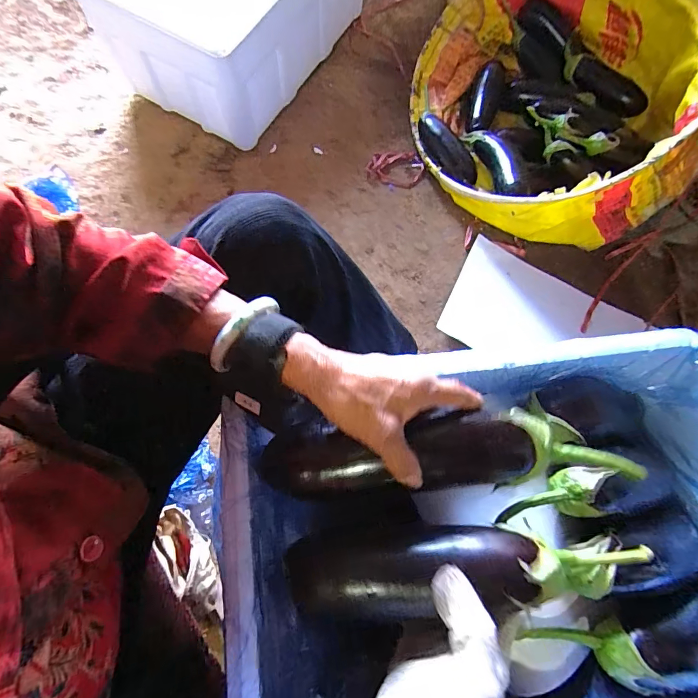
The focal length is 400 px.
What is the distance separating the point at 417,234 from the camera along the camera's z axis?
2.773 feet

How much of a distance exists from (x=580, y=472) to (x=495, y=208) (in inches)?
23.25

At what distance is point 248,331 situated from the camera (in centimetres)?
27.2

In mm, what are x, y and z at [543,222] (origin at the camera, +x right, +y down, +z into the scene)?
(394, -256, 811)

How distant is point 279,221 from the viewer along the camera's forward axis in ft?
1.10

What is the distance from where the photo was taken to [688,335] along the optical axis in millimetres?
444

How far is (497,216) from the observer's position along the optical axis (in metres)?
0.82

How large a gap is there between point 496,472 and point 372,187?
2.387 feet

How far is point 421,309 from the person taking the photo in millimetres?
781

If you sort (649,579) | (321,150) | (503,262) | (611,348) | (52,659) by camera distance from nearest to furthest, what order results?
1. (52,659)
2. (649,579)
3. (611,348)
4. (503,262)
5. (321,150)

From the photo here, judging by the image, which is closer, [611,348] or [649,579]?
[649,579]

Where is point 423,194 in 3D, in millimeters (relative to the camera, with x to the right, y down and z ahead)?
(166, -345, 895)

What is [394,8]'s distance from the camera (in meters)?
1.07

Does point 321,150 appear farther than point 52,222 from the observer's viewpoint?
Yes

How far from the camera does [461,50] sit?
3.173 feet

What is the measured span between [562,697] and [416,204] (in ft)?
2.68

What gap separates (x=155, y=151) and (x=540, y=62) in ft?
3.13

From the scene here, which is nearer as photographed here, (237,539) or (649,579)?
(237,539)

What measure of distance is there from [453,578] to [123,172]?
97.5cm

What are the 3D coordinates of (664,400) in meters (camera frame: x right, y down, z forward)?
(0.376, 0.062, 0.478)

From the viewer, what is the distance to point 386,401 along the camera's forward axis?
0.935 feet

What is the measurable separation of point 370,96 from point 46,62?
0.78 meters

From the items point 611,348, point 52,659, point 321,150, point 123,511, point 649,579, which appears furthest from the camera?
point 321,150
